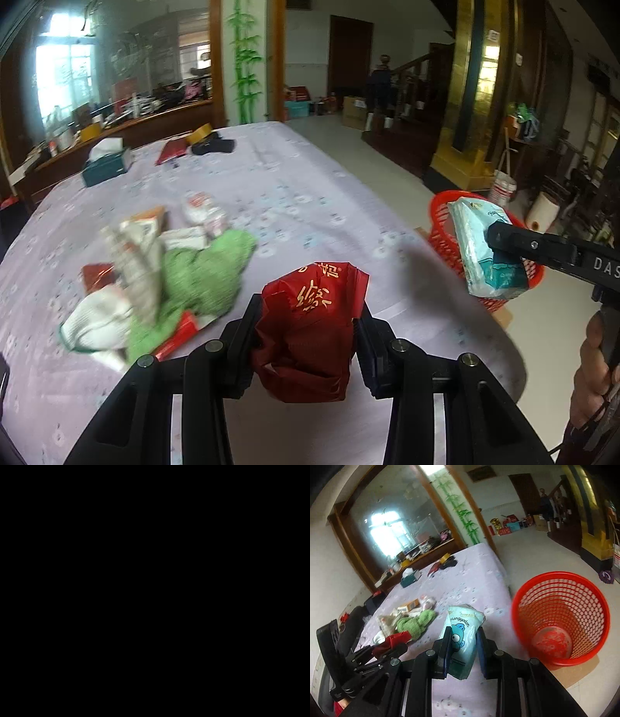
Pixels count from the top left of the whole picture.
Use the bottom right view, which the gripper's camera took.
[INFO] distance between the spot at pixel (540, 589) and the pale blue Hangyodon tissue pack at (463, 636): 0.8 feet
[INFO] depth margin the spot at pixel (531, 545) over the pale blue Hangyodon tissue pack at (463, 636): 6.3 feet
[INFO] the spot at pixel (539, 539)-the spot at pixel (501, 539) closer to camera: the spot at pixel (539, 539)
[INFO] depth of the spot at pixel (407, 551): 3.8 feet
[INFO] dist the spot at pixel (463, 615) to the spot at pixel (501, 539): 12.0 feet
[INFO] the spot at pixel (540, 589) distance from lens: 0.8 feet
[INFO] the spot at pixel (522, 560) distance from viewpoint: 5.9 feet
